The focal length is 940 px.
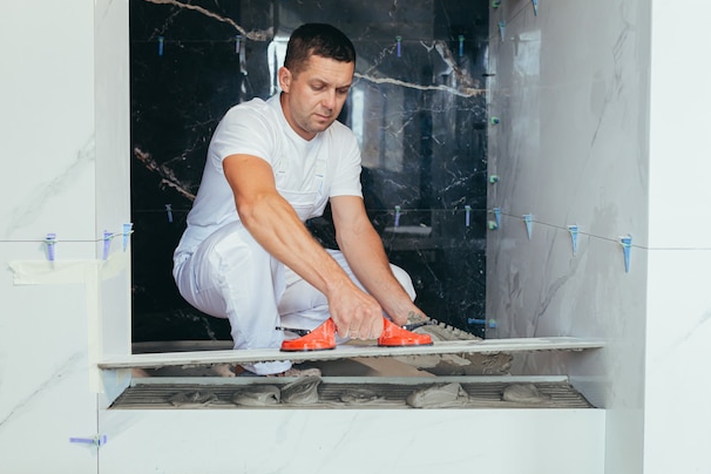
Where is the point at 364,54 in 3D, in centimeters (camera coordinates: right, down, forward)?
(3, -70, 362)

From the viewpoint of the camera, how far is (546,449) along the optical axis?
2101 millimetres

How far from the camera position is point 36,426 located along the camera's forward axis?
201cm

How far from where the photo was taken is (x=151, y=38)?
3575 mm

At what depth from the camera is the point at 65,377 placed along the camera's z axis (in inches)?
79.1

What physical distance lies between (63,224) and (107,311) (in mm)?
222

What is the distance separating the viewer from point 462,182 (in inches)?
146

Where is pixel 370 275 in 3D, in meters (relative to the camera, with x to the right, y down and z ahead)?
(0.05, 0.12, 2.95)

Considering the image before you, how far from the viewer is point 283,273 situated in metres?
2.82

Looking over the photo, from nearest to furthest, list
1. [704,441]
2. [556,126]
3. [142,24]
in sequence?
[704,441], [556,126], [142,24]

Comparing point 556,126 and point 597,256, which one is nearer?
point 597,256

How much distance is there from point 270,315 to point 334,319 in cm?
50

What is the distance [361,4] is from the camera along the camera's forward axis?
11.8ft

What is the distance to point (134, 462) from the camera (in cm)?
207

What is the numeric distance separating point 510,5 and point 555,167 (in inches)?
35.5

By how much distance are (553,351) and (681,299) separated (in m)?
0.75

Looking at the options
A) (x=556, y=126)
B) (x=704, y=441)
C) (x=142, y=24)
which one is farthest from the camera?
(x=142, y=24)

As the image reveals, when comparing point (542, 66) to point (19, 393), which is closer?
point (19, 393)

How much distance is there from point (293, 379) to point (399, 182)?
5.16 feet

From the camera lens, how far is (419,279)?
3767 mm

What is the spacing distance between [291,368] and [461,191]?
1.20 meters

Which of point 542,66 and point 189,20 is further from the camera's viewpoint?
point 189,20

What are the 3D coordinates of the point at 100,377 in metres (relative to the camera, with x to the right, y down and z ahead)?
(-0.55, 0.30, 2.03)
